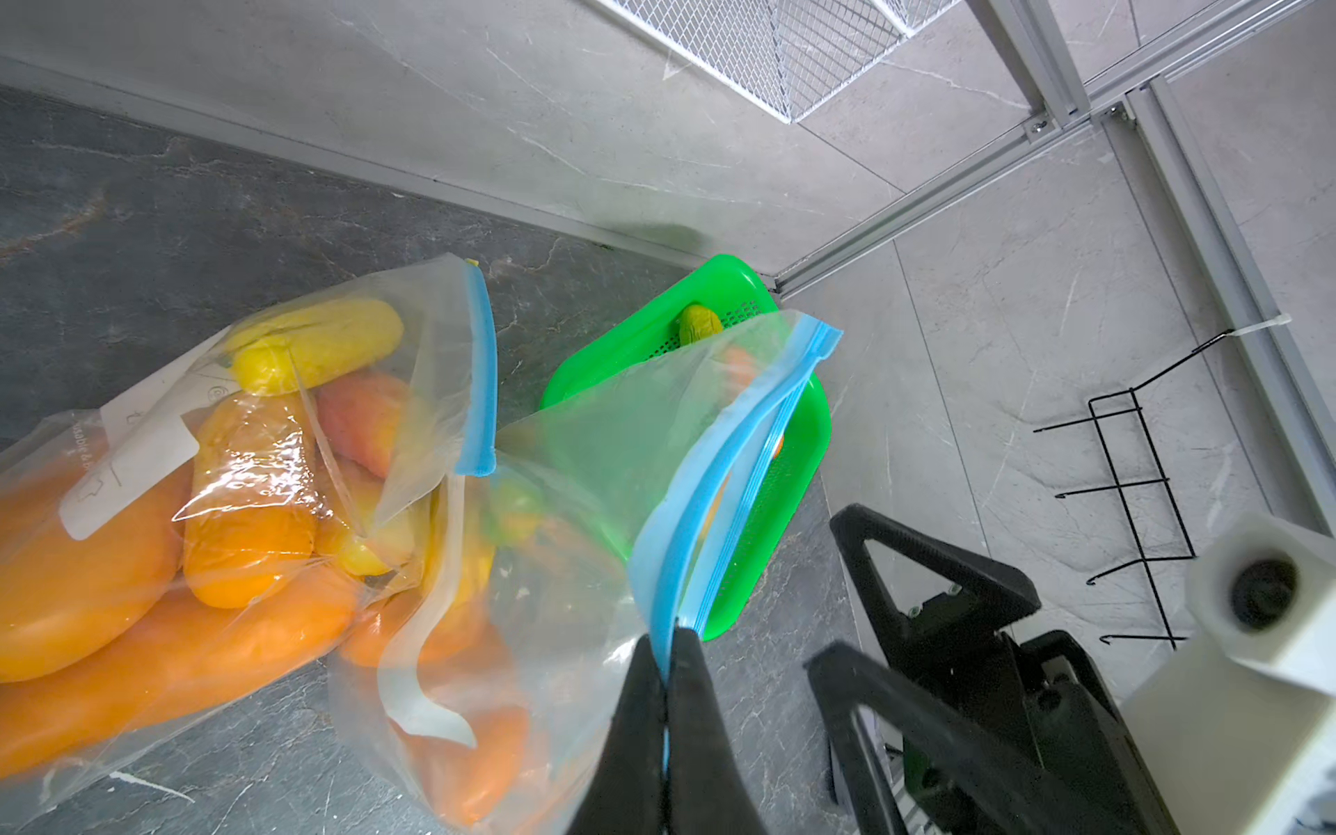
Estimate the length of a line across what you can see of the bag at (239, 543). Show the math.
Physical size ~ 15.7 cm
Edges: (147, 380), (306, 662)
Size in the image = sqrt((306 - 147)**2 + (662 - 380)**2) = 324 px
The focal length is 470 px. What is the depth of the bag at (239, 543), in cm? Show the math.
Distance = focal length * physical size / size in the image = 470 * 15.7 / 324 = 22.8 cm
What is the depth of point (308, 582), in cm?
25.4
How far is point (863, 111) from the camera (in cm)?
51.0
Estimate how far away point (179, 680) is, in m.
0.221
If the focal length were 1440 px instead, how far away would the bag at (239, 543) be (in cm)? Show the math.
Distance = focal length * physical size / size in the image = 1440 * 15.7 / 324 = 69.8 cm
